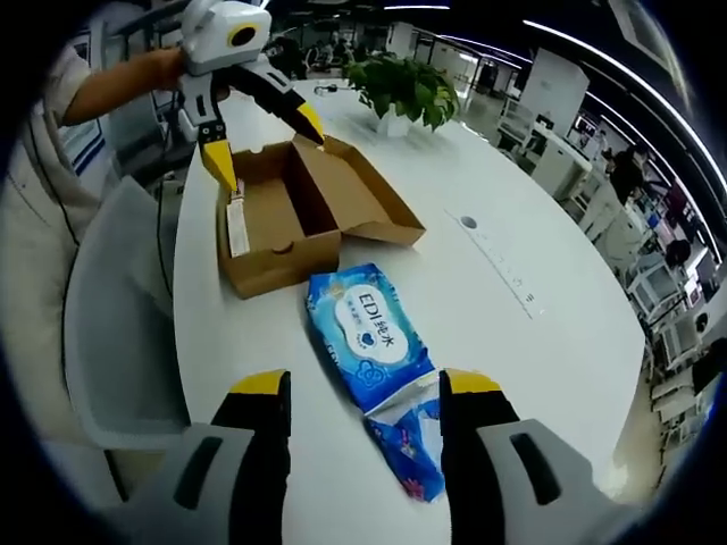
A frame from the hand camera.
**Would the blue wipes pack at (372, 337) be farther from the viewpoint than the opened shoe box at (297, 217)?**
No

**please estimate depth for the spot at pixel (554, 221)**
Its depth is about 595 mm.

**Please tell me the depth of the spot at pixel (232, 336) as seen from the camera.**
Looks like 283 mm.

